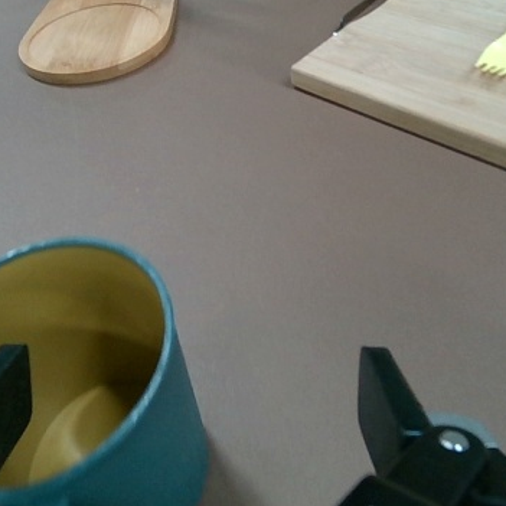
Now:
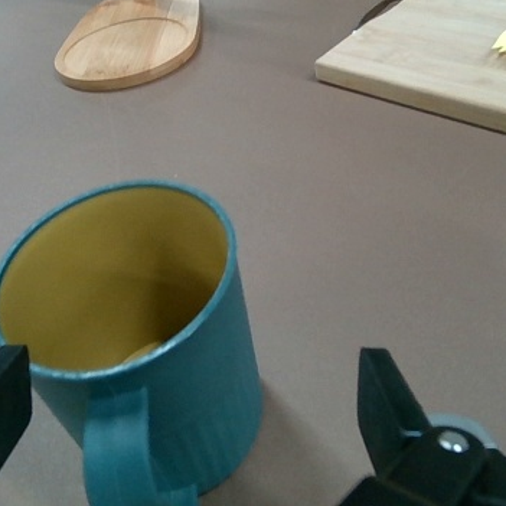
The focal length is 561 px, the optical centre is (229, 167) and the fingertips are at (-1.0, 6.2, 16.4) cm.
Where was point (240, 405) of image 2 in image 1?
[182, 476]
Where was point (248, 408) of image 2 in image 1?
[190, 478]
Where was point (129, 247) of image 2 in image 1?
[69, 299]
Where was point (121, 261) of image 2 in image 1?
[62, 312]
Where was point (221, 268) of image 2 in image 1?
[160, 335]
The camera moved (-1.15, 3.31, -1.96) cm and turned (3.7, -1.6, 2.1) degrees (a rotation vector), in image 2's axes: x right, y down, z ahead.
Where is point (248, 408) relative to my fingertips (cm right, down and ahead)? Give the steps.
Same point in image 1: (190, 478)
Lens distortion: small
Without the rotation = (190, 478) rotated by (-3.7, 1.6, -2.1) degrees = (217, 528)
Parallax in y = 528 - 408 = 120 px
Pixels from centre = 528 - 167 = 361 px
Depth = (focal length · move down - pixels from centre · move ahead) / parallax = (561 · 3.31 - 361 · (-1.96)) / 120 = (1856.91 - (-707.56)) / 120 = 2564.47 / 120 = 21.4 cm
Right of the camera = (x - centre x) · depth / focal length = (248 - 229) · 21.4 / 561 = 0.7 cm
Down from the camera = (y - centre y) · depth / focal length = (408 - 167) · 21.4 / 561 = 9.2 cm
Offset = (right, down, depth) - fingertips = (0.7, 9.2, 21.4) - (-1.0, 6.2, 16.4) = (1.7, 3.0, 5.0) cm
Between the fingers? no
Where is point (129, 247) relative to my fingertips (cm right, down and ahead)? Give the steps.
Same point in image 1: (69, 299)
Lens distortion: small
Without the rotation = (69, 299) rotated by (-3.7, 1.6, -2.1) degrees = (89, 342)
Parallax in y = 342 - 247 = 95 px
Pixels from centre = 342 - 167 = 175 px
Depth = (focal length · move down - pixels from centre · move ahead) / parallax = (561 · 3.31 - 175 · (-1.96)) / 95 = (1856.91 - (-343)) / 95 = 2199.91 / 95 = 23.2 cm
Right of the camera = (x - centre x) · depth / focal length = (129 - 229) · 23.2 / 561 = -4.1 cm
Down from the camera = (y - centre y) · depth / focal length = (247 - 167) · 23.2 / 561 = 3.3 cm
Offset = (right, down, depth) - fingertips = (-4.1, 3.3, 23.2) - (-1.0, 6.2, 16.4) = (-3.1, -2.9, 6.8) cm
Between the fingers? no
